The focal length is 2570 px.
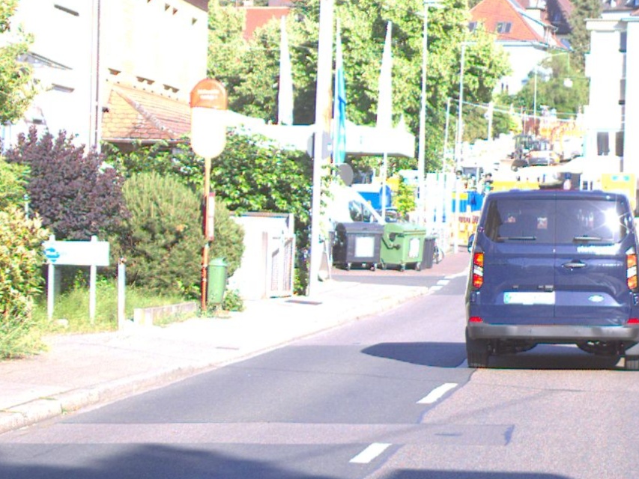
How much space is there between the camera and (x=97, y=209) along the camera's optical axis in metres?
36.0

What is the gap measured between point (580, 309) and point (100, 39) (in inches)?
985

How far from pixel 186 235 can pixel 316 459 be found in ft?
72.9

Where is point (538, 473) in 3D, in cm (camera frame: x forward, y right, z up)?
(1663, 142, -151)

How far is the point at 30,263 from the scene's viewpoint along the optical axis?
26063 mm

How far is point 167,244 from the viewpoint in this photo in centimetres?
3980

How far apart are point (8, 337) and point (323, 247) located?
26264 millimetres

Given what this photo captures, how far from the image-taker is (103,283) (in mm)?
39648

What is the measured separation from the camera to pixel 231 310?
39763mm

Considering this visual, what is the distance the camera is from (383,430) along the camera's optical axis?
20.1 metres

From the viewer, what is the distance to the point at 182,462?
17.2 metres

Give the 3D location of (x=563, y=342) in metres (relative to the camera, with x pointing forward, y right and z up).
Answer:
(27.00, 2.58, -1.08)

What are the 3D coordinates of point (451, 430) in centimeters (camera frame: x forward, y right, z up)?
(2007, 103, -149)

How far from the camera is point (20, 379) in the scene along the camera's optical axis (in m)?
23.8

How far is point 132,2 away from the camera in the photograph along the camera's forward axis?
178 feet

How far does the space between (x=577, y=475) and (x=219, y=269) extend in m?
23.4

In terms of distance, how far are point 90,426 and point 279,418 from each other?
5.55 ft

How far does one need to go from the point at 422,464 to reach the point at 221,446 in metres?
2.13
